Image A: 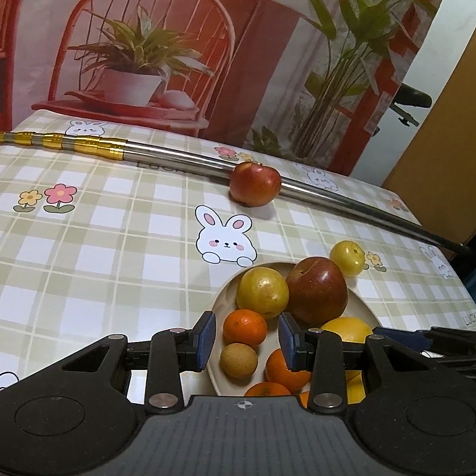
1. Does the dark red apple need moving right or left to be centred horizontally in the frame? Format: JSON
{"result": "left"}
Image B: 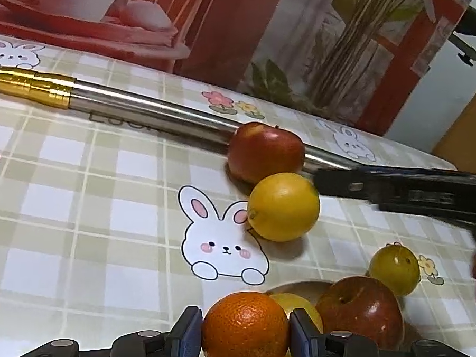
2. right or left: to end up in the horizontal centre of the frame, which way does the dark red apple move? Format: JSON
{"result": "left"}
